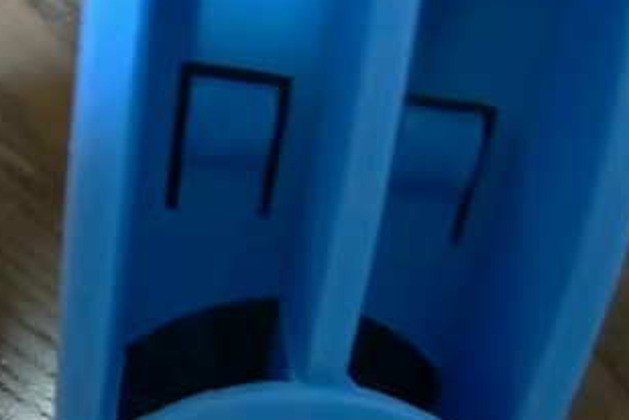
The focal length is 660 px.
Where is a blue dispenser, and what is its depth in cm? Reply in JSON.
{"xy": [379, 51], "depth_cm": 5.7}
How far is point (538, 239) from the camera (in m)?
0.068
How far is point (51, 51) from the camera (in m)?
0.075
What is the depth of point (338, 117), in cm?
6.2
